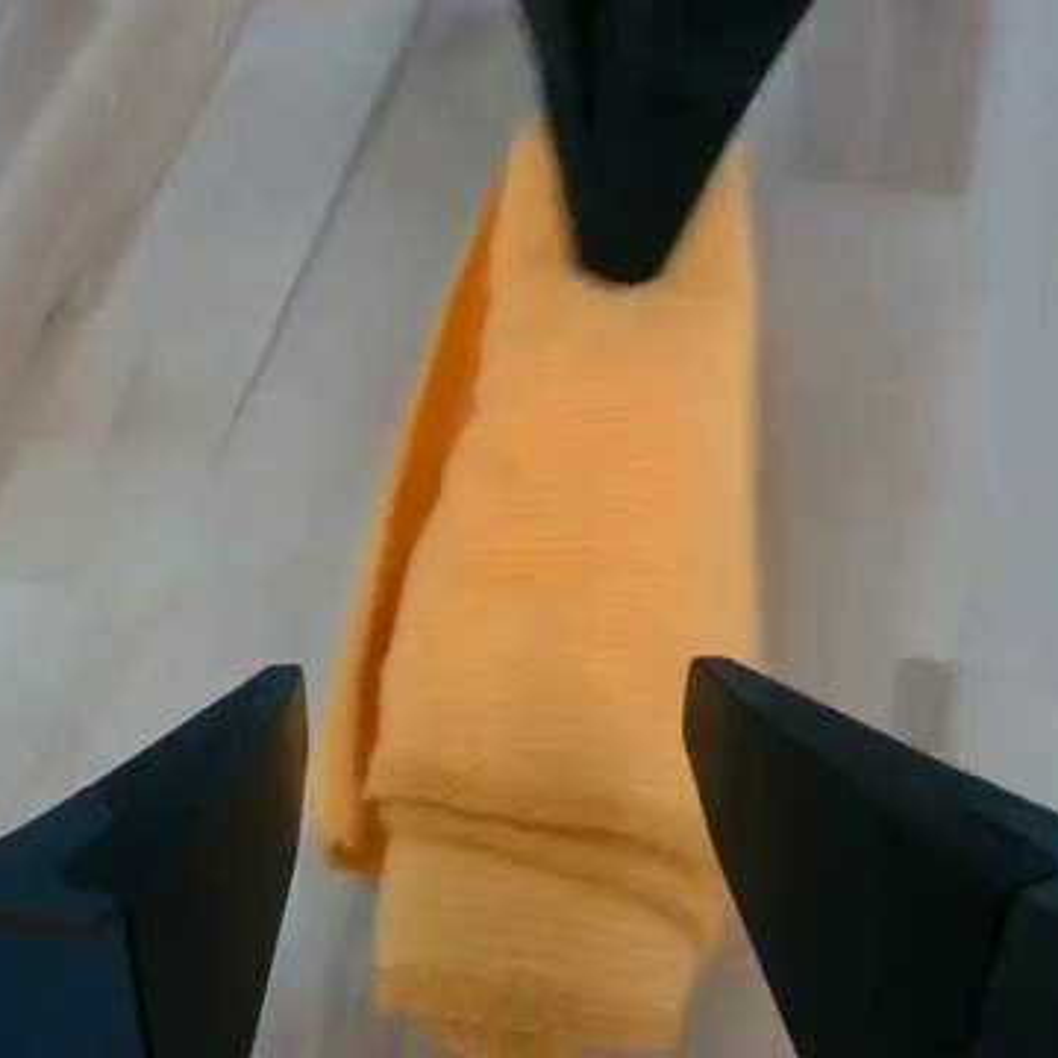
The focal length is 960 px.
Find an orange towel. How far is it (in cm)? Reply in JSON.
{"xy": [559, 553], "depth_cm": 15.5}
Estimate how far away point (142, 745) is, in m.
0.177
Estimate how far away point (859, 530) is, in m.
0.174
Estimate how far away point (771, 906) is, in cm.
8.6
